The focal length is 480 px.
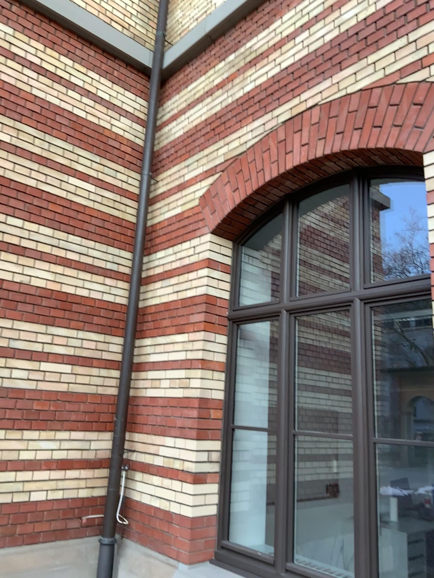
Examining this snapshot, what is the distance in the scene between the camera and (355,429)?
270 cm

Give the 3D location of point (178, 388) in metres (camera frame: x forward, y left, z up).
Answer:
(3.64, 0.28, -0.80)

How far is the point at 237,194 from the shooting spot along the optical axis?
3.57 meters

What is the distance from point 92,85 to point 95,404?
9.13 feet

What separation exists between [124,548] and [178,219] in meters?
2.61

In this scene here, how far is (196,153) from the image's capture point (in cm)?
410

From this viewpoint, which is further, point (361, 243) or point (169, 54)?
point (169, 54)

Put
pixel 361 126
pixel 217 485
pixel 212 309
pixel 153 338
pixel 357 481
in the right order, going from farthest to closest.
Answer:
pixel 153 338, pixel 212 309, pixel 217 485, pixel 361 126, pixel 357 481

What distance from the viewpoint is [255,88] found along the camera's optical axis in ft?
12.0

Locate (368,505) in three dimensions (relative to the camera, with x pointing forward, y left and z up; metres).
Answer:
(2.60, -0.82, -1.21)

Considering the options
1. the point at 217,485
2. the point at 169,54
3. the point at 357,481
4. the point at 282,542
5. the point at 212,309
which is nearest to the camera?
the point at 357,481

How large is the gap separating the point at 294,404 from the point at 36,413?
74.7 inches

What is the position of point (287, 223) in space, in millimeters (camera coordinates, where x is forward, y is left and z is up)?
(3461, -510, 427)

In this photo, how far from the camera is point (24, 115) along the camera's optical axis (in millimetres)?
3855

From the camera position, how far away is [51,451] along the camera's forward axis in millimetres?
3604

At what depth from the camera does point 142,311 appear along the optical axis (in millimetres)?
4062

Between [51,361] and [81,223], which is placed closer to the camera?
[51,361]

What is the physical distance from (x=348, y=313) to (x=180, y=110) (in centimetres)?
263

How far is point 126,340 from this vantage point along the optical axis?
13.1 ft

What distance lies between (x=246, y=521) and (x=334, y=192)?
8.47 ft

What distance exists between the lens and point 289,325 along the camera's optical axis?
325cm

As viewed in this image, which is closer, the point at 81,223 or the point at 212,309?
the point at 212,309

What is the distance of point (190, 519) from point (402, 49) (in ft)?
10.5
